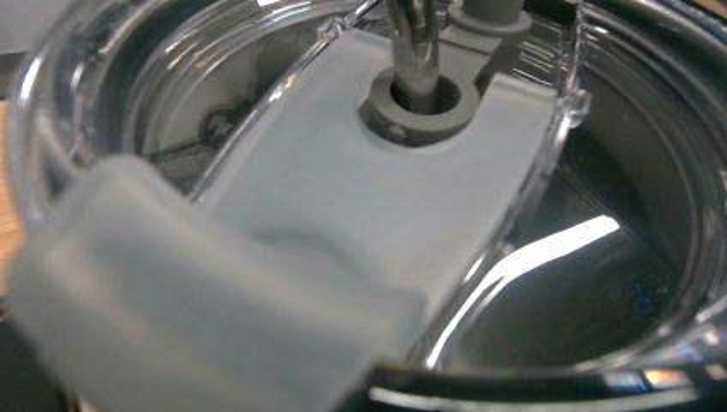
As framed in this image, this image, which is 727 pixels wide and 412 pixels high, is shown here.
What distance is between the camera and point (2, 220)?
257 mm

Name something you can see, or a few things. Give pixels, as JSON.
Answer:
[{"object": "metal straw", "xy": [417, 43]}, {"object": "clear lid", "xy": [506, 196]}]
